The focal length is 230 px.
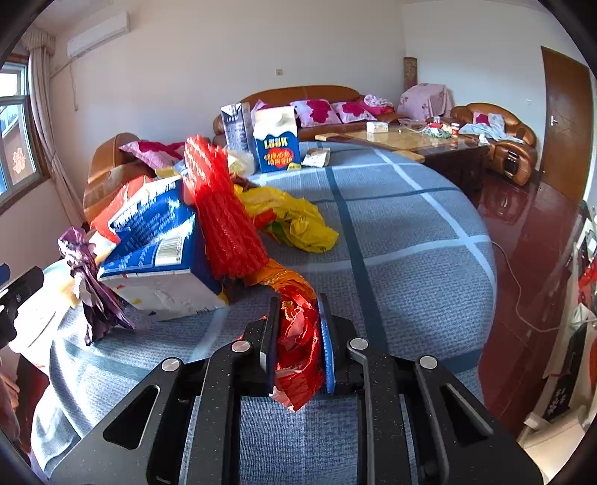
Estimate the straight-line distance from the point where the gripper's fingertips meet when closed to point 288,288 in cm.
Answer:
1.3

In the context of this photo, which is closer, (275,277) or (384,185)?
(275,277)

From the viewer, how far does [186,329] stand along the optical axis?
5.54 inches

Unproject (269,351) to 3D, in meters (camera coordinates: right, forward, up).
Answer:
(-0.009, 0.076, -0.038)

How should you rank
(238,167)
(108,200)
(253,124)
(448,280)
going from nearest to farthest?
(448,280) → (238,167) → (253,124) → (108,200)

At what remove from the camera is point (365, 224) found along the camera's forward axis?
21.2cm

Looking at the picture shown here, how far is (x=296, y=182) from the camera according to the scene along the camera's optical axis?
320mm

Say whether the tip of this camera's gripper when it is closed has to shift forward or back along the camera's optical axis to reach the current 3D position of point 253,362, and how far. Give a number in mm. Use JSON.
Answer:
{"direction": "back", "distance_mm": 57}

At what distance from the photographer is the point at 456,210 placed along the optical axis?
20.0cm

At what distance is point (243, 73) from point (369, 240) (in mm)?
2862

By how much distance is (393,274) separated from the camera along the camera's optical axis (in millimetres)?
154

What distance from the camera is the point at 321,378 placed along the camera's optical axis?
0.277ft

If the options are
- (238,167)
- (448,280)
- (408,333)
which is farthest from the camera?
(238,167)

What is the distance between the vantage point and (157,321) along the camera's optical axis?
0.480 feet

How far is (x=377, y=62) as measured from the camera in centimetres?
265.7

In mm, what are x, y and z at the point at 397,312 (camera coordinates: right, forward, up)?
(62, 126, -41)

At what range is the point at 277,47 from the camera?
6.801 feet

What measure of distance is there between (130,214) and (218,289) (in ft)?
0.26

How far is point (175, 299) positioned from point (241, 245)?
0.06 metres

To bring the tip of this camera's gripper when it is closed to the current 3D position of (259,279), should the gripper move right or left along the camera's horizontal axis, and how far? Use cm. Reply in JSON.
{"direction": "left", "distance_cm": 2.5}

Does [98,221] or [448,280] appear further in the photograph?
[98,221]

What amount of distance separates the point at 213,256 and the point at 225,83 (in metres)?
2.81

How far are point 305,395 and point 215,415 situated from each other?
0.154 feet

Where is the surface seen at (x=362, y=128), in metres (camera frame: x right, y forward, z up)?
(0.674, 2.050, 1.180)

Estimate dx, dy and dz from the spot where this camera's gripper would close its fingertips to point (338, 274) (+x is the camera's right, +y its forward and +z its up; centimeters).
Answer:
(3.1, 3.7, 1.5)

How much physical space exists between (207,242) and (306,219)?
0.274ft
